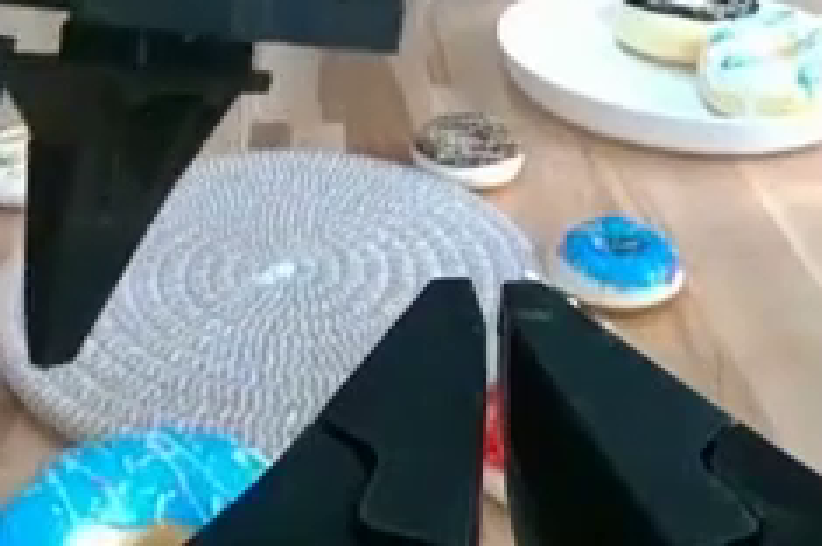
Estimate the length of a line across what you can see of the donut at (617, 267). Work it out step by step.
Actual size ~ 4.3 cm
Edges: (562, 247), (678, 285)
Size in the image = sqrt((678 - 562)**2 + (285 - 247)**2) = 122 px
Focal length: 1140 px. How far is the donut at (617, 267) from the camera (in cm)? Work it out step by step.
Depth = focal length * actual size / size in the image = 1140 * 4.3 / 122 = 40.2 cm
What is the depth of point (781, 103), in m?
0.520
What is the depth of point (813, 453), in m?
0.346
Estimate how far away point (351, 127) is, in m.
0.538
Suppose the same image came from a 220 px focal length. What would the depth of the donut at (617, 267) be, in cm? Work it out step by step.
Depth = focal length * actual size / size in the image = 220 * 4.3 / 122 = 7.8 cm
